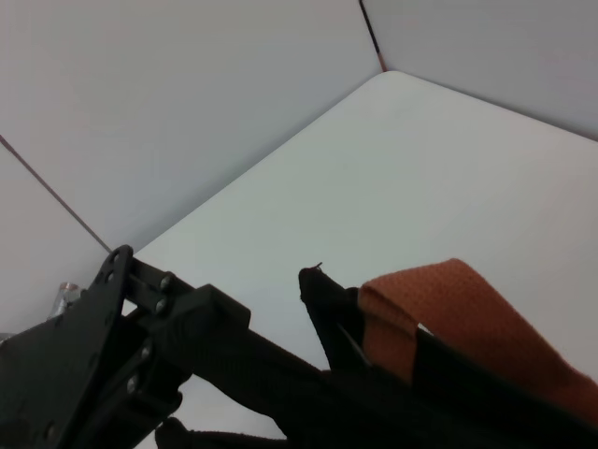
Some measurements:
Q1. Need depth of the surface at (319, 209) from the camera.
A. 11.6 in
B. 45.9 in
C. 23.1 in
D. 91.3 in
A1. C.

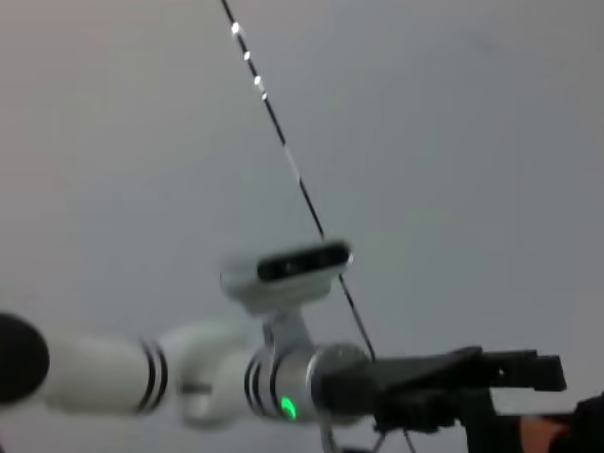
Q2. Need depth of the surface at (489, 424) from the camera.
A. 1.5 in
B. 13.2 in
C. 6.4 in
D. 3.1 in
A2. B.

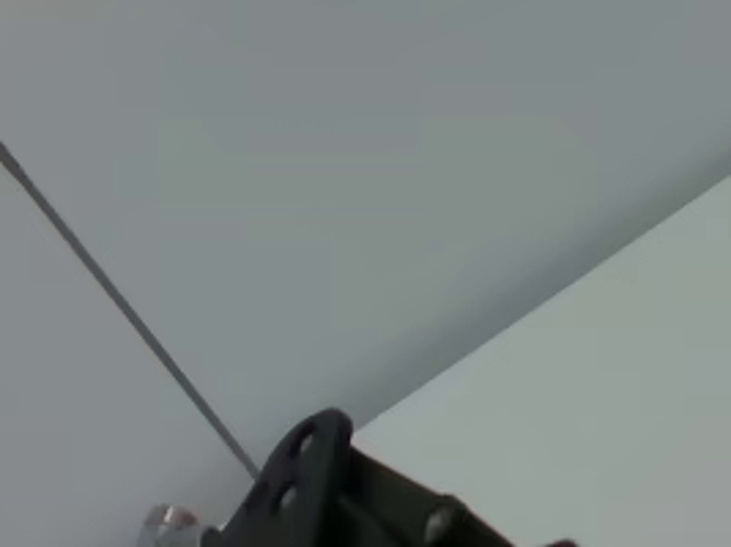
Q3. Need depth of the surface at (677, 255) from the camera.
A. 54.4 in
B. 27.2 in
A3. B.

